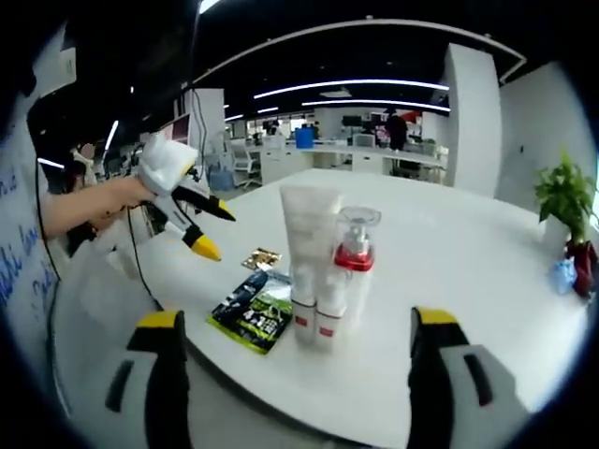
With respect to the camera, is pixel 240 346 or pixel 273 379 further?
pixel 240 346

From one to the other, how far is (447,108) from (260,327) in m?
5.912

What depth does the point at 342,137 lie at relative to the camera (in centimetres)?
486.7

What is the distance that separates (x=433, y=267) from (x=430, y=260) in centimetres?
2.6

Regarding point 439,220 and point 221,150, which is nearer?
point 439,220

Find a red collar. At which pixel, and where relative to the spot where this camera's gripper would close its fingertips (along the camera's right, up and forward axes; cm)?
[356, 257], offset (4.1, 2.5, 4.2)

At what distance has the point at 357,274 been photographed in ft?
0.552

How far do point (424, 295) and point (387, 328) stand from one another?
0.328 ft

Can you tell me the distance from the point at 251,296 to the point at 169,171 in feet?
0.738

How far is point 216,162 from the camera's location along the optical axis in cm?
352.8

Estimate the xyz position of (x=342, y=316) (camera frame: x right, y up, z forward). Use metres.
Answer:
(0.042, -0.088, 0.169)

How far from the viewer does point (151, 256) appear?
40.3 centimetres

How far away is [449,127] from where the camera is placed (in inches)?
76.44

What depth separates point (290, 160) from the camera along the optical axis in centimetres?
286.3

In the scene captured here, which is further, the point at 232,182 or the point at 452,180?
the point at 232,182

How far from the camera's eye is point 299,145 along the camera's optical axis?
2.924 metres

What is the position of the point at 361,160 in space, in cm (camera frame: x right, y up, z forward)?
(79.8, 79.4, 228.6)

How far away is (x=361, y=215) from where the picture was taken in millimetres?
170

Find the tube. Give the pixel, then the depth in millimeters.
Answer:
(309, 243), 190 millimeters
